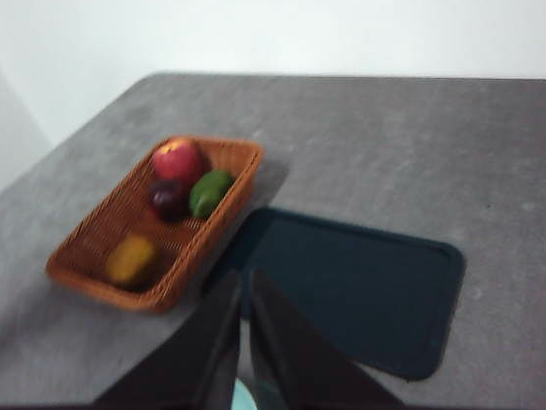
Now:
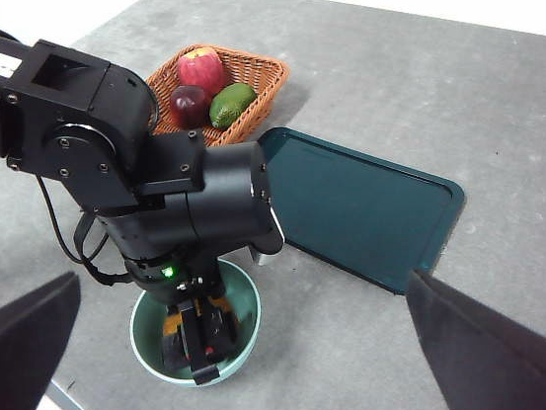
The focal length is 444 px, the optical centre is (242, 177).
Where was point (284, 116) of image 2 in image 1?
[267, 194]
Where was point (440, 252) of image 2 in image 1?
[449, 325]
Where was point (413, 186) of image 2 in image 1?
[407, 253]
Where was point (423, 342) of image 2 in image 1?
on the gripper
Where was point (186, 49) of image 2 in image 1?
[160, 143]
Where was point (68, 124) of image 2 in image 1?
moved
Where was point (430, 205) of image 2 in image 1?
[429, 273]
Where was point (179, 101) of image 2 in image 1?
[156, 197]
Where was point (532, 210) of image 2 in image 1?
[537, 264]
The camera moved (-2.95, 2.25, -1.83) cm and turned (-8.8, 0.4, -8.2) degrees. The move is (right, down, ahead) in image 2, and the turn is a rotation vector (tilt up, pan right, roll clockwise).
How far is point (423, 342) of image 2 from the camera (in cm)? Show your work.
In image 1: it moves with the camera, so can't triangulate
Depth by eye ~ 11.2 cm
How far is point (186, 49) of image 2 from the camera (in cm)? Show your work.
In image 1: (160, 143)
Lens distortion: small
Without the rotation = (160, 143) rotated by (8.8, -0.4, 8.2) degrees = (165, 61)
Shift in x = 165 - 186 = -21 px
Pixels from centre = 165 - 242 = -77 px
Depth = (focal length * move right - pixels from centre * move ahead) / shift = (444 * (-2.95) - (-77) * (-1.83)) / (-21) = (-1309.8 - 140.91) / (-21) = -1450.71 / (-21) = 69.1 cm
